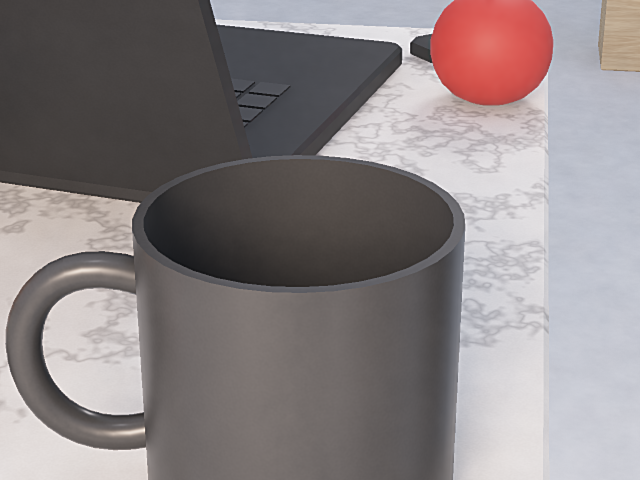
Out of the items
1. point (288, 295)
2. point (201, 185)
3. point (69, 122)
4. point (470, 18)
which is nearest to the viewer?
point (288, 295)

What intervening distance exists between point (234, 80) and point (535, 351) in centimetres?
27.8

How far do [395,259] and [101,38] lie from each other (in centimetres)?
17.2

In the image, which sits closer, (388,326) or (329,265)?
(388,326)

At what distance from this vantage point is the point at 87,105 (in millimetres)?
544

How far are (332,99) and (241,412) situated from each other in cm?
35.1

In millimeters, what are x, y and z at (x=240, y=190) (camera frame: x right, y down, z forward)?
(-23, -14, 397)

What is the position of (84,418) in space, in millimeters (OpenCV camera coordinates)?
(-66, 50, 382)

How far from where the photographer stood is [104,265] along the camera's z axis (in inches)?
14.20

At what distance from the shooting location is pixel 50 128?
0.564 meters

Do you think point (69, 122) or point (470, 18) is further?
point (470, 18)

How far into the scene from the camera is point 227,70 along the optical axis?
514 mm

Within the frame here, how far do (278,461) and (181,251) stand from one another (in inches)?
3.02

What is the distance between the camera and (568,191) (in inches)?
97.29

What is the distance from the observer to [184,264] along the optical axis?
1.287 feet

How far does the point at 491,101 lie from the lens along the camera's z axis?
0.681m

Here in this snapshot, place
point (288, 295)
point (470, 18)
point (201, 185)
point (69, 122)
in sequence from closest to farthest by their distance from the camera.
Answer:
1. point (288, 295)
2. point (201, 185)
3. point (69, 122)
4. point (470, 18)

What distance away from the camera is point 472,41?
0.663 m

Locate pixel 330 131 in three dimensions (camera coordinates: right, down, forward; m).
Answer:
(0.005, -0.051, 0.646)

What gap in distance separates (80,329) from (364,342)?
7.14 inches

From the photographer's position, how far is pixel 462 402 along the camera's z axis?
440mm

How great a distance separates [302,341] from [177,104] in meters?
0.221
